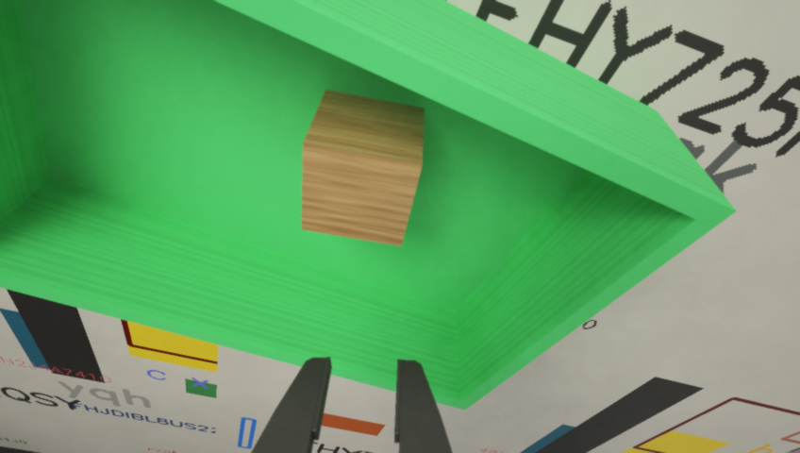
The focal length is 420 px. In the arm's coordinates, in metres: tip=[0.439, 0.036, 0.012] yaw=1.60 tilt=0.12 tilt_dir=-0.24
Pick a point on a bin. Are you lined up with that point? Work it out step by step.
Bin: at (209, 182)
Spot straight below the gripper: (383, 223)
Gap right in the image ≈ -0.077 m
Gap up in the image ≈ -0.014 m (measured in the arm's xy plane; from this camera angle, the point appears above the landing spot)
Image right, in the arm's axes = (cos(yaw), sin(yaw)) = (cos(1.60), sin(1.60)) = (-0.029, 1.000)
Image up, in the arm's axes = (-sin(yaw), cos(yaw)) = (-1.000, -0.029)
Move = gap right · image right + gap up · image up = -0.077 · (-0.029, 1.000) + (-0.014) · (-1.000, -0.029) = (0.016, -0.077) m
Goal = tip + move = (0.439, 0.036) + (0.016, -0.077) = (0.455, -0.041) m
Distance to move = √(0.016² + (-0.077)²) = 0.079 m
Lined up (within 0.02 m)? 0.079 ≥ 0.02, so no
